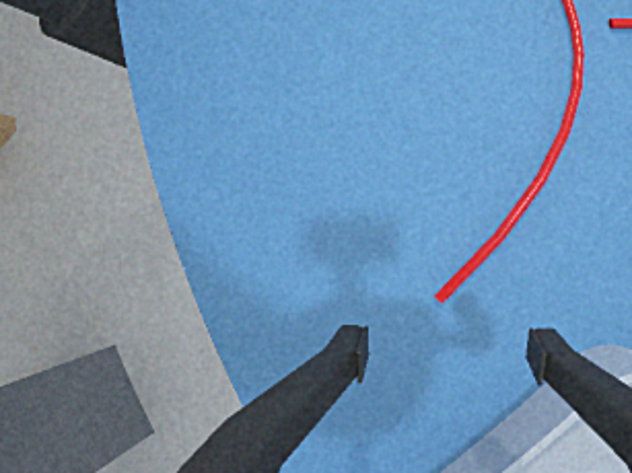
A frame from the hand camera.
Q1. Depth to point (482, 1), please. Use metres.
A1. About 0.229 meters

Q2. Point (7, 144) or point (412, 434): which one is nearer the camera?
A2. Point (412, 434)

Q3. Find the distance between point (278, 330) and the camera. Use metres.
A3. About 0.276 meters

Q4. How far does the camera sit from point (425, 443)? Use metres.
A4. About 0.247 meters

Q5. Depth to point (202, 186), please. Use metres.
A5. About 0.292 meters

